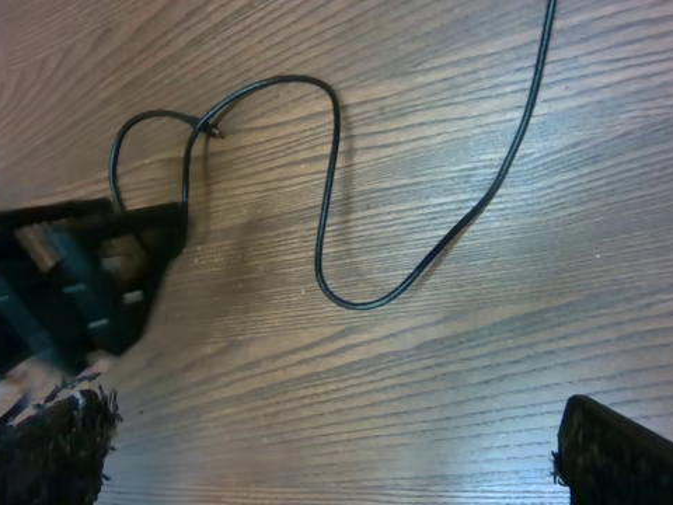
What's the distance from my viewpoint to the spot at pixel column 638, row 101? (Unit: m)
0.252 m
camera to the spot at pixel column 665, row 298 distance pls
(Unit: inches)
10.0 in
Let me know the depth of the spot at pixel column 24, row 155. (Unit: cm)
44.1 cm
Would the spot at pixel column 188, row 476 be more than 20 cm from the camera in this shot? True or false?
True
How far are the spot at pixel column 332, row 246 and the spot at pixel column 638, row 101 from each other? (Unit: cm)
20.5 cm
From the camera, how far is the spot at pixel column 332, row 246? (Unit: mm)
328 mm
